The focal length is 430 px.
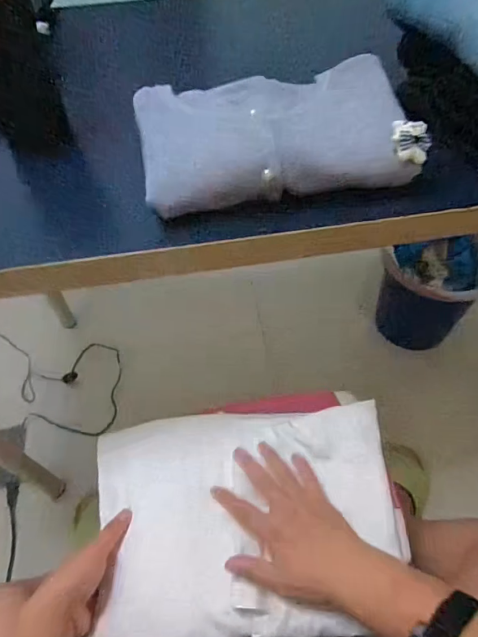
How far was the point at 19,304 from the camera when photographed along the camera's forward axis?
105.0cm

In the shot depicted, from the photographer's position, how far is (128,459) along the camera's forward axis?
0.523m

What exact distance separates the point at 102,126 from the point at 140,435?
59.1 centimetres

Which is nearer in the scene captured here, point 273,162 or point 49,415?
point 273,162

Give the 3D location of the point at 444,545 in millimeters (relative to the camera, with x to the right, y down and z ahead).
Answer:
(272, 302, 553)

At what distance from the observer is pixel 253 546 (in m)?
0.439

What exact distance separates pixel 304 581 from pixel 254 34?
2.932ft

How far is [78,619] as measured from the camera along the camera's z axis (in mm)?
430

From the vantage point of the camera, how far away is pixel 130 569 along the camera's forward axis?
46.6cm

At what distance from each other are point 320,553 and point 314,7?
2.891 feet

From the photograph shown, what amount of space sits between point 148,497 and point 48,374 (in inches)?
28.22

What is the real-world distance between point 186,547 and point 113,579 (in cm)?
8.6

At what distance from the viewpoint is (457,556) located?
0.526 metres

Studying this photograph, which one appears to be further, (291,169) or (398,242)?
(398,242)

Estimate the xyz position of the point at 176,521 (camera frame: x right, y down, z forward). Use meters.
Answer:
(-0.071, 0.233, 0.484)

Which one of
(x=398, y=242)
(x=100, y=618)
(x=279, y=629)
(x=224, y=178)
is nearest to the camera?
(x=224, y=178)

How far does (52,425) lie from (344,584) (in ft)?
3.029

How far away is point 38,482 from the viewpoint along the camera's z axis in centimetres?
90.4

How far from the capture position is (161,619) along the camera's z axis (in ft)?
1.423

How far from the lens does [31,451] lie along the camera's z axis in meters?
1.046

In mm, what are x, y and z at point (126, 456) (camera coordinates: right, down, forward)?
(-139, 171, 525)

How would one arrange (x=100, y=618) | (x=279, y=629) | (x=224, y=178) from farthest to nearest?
1. (x=100, y=618)
2. (x=279, y=629)
3. (x=224, y=178)

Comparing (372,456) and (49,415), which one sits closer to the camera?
(372,456)
